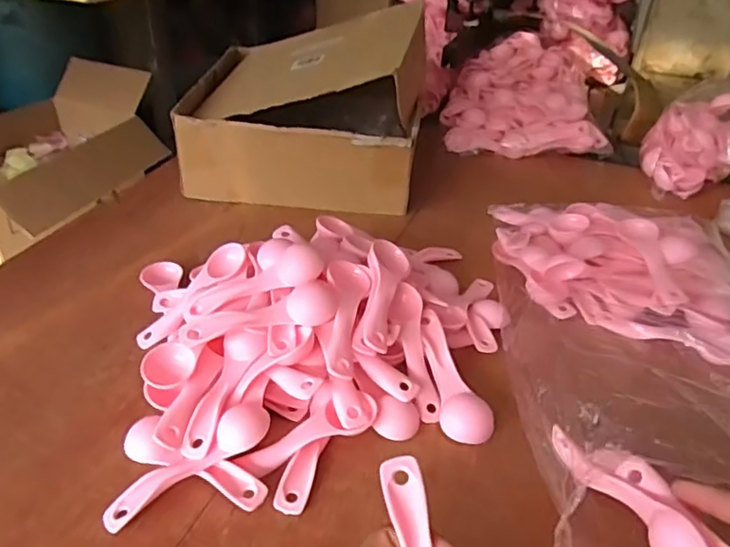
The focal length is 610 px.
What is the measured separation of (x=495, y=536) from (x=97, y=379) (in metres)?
0.310

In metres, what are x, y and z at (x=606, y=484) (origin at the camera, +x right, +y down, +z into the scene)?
(0.138, 0.121, 0.351)

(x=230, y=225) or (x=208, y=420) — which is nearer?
(x=208, y=420)

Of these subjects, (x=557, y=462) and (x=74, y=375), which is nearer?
(x=557, y=462)

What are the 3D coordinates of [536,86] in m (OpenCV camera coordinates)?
(0.256, -0.280, 0.917)

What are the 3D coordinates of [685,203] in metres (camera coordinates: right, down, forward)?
(0.385, -0.083, 0.737)

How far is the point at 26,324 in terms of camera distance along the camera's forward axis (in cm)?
52.0

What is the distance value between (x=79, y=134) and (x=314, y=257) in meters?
2.310

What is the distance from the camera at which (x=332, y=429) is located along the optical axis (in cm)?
41.1

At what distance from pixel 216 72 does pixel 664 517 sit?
689mm

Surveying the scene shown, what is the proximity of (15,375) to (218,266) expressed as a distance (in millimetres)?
176

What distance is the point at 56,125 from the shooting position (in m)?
2.480

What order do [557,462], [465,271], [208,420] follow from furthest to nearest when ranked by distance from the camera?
[465,271]
[208,420]
[557,462]

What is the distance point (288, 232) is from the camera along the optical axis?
0.539 metres

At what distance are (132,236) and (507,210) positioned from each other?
0.400m

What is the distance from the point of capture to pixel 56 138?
238.7cm

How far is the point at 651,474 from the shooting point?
1.121 feet

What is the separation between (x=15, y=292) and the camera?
0.549 m

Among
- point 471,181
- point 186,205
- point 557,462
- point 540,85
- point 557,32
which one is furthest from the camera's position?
point 557,32

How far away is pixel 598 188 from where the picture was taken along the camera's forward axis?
81.5 centimetres

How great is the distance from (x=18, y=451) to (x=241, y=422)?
0.156m

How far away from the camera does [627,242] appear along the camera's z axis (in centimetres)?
56.4

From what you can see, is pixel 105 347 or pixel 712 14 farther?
pixel 712 14
